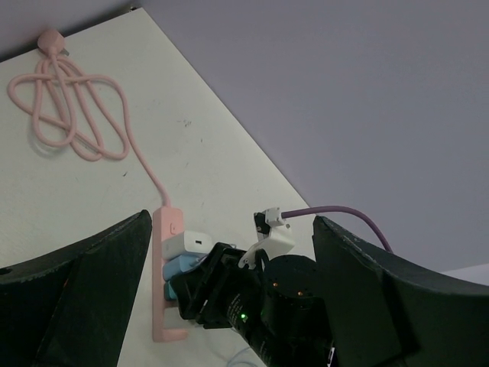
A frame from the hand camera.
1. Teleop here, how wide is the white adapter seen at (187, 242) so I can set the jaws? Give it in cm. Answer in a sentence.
Measured across, the white adapter seen at (187, 242) comes to 3.2cm.
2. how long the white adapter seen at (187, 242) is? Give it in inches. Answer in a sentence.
Lengthwise, the white adapter seen at (187, 242) comes in at around 2.9in.
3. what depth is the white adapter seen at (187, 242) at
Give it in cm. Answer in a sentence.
The white adapter seen at (187, 242) sits 42.6cm from the camera.
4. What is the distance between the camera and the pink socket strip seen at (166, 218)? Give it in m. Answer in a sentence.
The camera sees the pink socket strip seen at (166, 218) at a depth of 0.484m.
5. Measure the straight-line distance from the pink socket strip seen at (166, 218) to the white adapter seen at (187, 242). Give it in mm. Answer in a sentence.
The segment joining the pink socket strip seen at (166, 218) and the white adapter seen at (187, 242) has a length of 79mm.
